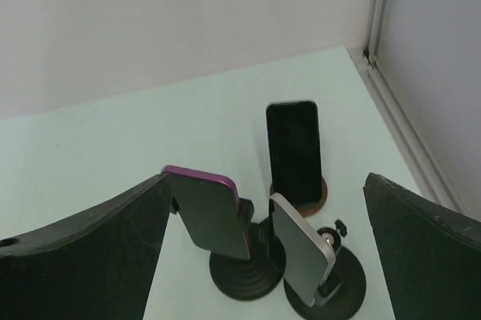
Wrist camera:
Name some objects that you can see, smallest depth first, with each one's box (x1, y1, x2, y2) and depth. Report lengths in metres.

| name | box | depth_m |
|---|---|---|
| smartphone | [270, 194, 336, 306] | 0.270 |
| smartphone | [163, 165, 250, 260] | 0.313 |
| smartphone | [266, 101, 322, 206] | 0.455 |
| black phone stand | [209, 199, 284, 301] | 0.461 |
| brown round phone stand | [269, 177, 328, 218] | 0.518 |

